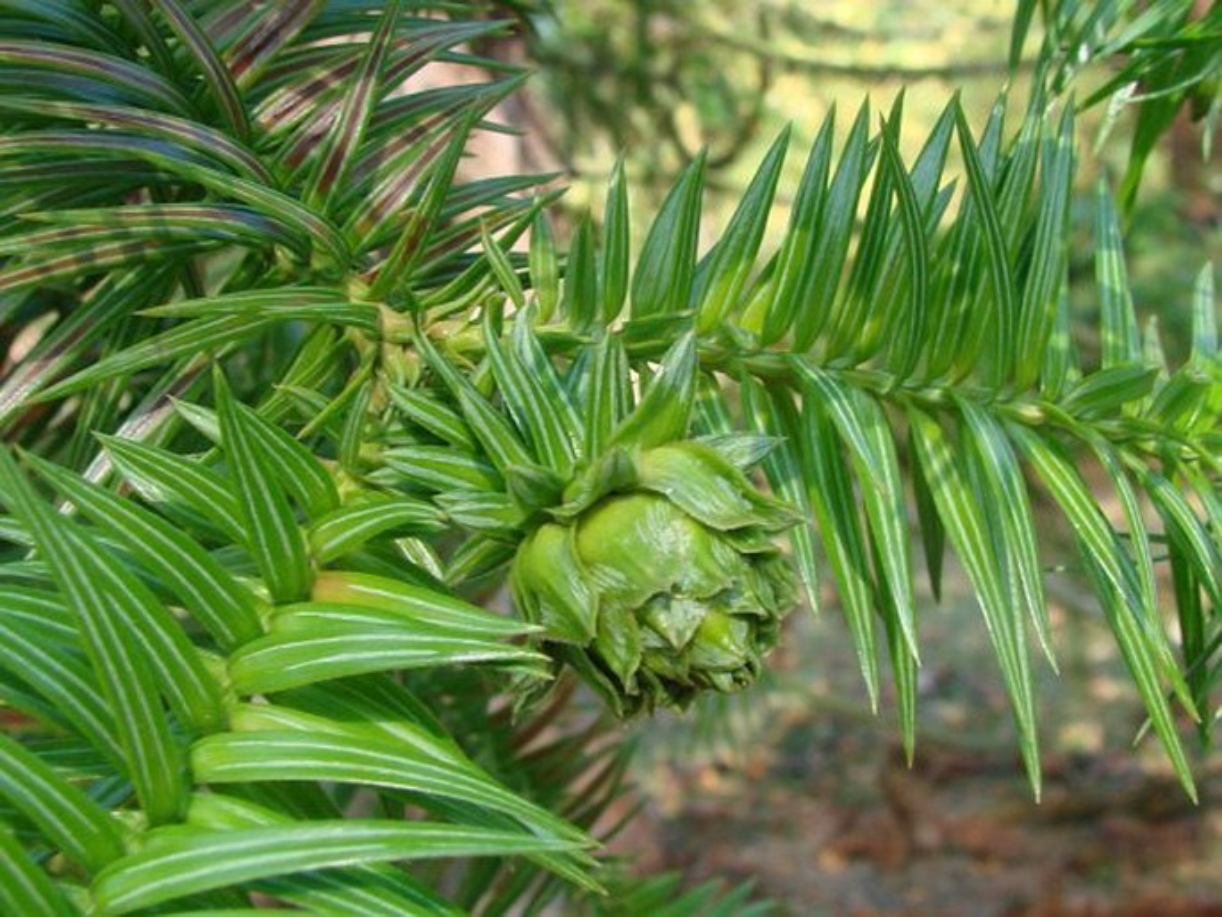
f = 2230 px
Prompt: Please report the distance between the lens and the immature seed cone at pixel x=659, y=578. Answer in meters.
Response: About 0.239m from the camera.

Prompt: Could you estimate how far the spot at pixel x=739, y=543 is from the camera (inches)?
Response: 9.7in or so.

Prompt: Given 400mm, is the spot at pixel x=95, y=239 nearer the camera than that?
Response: yes

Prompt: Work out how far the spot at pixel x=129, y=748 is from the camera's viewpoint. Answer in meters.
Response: I'd estimate 0.216m.

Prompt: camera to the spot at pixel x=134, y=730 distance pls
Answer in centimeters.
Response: It's 21.6cm away.

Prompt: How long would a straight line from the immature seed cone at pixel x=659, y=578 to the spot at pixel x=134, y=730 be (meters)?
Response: approx 0.058m

